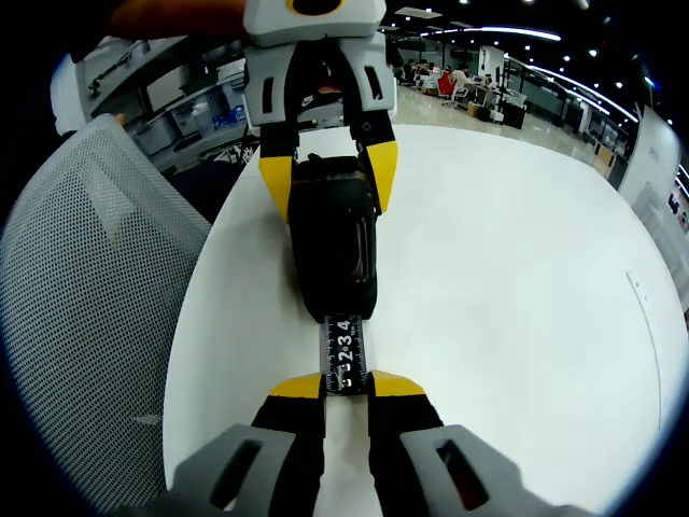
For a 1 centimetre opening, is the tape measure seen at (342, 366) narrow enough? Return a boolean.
false

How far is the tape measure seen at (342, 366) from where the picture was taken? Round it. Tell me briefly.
12 centimetres.

